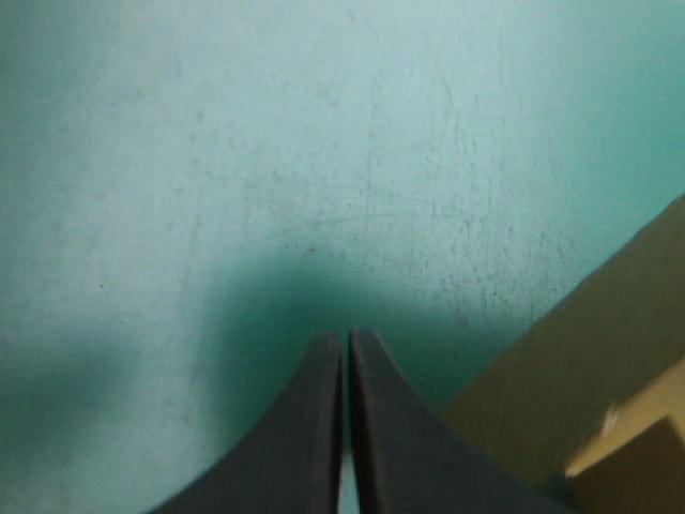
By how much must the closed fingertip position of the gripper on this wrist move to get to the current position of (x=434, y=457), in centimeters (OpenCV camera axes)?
(1.1, -0.2, -5.0)

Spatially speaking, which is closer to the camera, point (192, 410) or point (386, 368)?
point (386, 368)

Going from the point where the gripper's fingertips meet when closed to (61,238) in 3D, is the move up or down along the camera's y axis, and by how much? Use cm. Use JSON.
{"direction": "up", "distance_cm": 2.9}

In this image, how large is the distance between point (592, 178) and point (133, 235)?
33.1 cm

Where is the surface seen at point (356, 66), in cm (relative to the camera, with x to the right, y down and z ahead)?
(1.0, -8.4, 27.3)

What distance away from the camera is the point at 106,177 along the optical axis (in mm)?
194

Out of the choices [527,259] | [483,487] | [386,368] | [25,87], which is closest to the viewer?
[483,487]

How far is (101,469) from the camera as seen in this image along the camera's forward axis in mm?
180

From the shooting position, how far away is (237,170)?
0.738 feet

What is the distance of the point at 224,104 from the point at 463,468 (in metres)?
0.191

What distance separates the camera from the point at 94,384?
0.183 m

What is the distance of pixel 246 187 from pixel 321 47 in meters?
0.085

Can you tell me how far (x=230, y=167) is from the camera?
224 millimetres

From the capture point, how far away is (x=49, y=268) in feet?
0.588

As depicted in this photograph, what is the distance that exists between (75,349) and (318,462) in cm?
14.1

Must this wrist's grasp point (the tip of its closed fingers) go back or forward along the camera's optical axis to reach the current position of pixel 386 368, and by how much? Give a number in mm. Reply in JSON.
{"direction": "back", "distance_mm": 24}

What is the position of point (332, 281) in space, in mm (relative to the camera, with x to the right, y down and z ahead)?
(-3, 24, 247)

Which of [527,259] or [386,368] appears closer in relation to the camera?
[386,368]

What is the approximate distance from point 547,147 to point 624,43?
0.161 metres

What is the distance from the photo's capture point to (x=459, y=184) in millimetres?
309

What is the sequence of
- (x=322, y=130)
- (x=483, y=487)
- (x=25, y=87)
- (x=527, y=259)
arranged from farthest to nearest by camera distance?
(x=527, y=259) → (x=322, y=130) → (x=25, y=87) → (x=483, y=487)

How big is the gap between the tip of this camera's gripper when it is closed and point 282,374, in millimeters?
112

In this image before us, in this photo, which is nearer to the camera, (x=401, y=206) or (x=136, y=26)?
(x=136, y=26)

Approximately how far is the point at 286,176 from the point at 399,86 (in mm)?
94

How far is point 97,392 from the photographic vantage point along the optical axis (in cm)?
18.3

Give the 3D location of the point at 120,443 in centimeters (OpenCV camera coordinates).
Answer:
(-7.5, 7.4, 18.5)

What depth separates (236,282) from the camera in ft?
0.716
